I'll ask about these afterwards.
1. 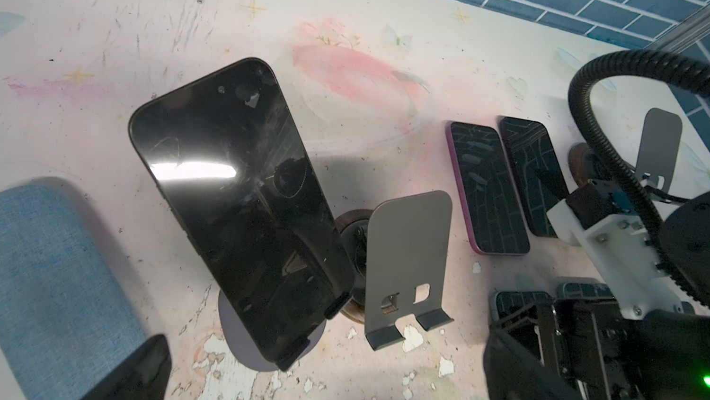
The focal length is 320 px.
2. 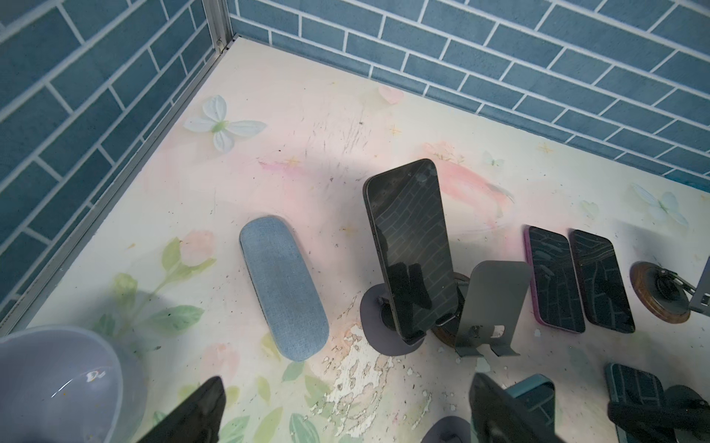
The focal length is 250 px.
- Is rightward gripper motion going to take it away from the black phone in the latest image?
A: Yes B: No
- B
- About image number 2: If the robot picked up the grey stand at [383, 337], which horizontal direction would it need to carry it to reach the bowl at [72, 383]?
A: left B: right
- A
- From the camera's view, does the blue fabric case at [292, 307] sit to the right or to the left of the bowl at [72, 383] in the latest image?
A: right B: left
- A
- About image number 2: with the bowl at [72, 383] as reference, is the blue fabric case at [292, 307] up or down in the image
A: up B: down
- A
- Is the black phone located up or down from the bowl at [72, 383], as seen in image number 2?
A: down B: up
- B
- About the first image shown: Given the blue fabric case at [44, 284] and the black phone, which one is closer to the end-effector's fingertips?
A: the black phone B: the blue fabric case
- A
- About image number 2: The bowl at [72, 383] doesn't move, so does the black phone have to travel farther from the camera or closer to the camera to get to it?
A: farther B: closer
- B
